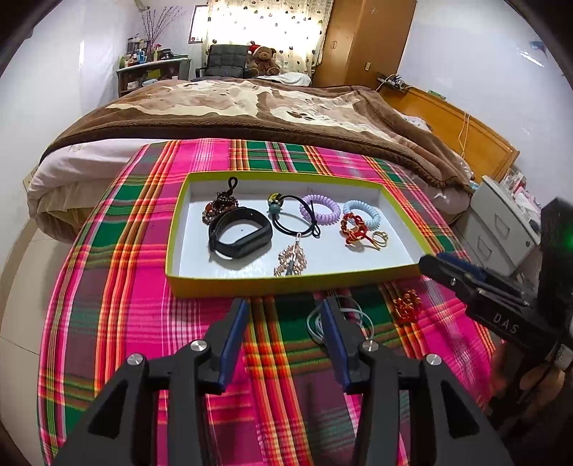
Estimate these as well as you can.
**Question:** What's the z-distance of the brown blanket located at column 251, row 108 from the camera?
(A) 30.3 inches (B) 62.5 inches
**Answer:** (A)

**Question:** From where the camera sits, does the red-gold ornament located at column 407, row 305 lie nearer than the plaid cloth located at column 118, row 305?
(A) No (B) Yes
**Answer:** (A)

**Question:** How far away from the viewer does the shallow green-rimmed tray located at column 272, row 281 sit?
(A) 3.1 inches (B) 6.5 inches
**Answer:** (B)

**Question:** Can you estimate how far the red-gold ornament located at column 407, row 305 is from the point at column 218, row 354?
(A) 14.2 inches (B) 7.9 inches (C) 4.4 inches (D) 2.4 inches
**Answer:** (B)

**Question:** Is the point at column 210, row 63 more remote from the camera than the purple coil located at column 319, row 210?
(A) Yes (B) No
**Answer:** (A)

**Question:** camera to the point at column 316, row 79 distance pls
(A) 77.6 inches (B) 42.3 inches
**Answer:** (A)

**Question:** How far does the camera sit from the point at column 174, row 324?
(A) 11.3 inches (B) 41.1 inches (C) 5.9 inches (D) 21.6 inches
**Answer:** (C)

